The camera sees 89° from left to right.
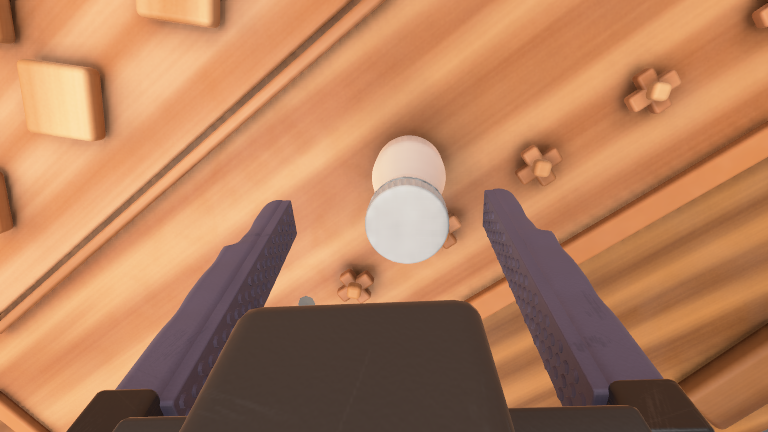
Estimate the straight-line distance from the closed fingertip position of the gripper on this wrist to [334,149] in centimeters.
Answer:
10.5

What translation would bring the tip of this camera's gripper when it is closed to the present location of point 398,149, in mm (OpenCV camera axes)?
(6, -35, 47)

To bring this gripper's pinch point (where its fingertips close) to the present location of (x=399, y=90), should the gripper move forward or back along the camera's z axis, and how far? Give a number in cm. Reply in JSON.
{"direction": "forward", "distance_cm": 7.5}

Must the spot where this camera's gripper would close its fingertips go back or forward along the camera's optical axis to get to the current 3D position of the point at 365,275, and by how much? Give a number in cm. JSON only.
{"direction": "forward", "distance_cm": 10.5}

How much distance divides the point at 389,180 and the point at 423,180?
0.077 ft

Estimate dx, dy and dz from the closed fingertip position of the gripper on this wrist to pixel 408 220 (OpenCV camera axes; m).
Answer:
(0.008, 0.003, -0.014)

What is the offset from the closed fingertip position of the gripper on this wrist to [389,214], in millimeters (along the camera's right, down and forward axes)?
(1, 1, -14)

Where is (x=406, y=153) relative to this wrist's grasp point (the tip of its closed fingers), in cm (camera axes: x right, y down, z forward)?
(1.0, -3.1, 3.8)

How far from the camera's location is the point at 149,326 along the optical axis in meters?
0.316

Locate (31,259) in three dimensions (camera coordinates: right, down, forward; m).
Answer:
(-0.267, 0.033, 0.297)

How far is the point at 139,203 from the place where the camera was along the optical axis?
0.273 meters

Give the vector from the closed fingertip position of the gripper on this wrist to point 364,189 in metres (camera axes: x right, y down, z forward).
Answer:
(-0.015, -0.016, 0.098)

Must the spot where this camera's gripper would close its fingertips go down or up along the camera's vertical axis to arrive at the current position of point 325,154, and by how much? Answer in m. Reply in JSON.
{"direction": "up", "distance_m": 0.039}

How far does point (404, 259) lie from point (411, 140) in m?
0.092

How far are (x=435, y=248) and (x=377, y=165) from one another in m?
0.078

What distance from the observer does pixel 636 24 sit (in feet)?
0.733

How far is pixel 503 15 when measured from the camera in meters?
0.227

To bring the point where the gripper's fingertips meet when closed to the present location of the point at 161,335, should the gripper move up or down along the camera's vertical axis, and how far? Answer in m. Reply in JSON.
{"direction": "down", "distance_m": 0.030}

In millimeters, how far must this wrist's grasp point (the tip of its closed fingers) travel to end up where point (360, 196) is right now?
102

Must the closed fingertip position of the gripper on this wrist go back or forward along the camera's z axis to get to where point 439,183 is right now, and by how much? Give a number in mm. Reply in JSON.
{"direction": "forward", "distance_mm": 31}
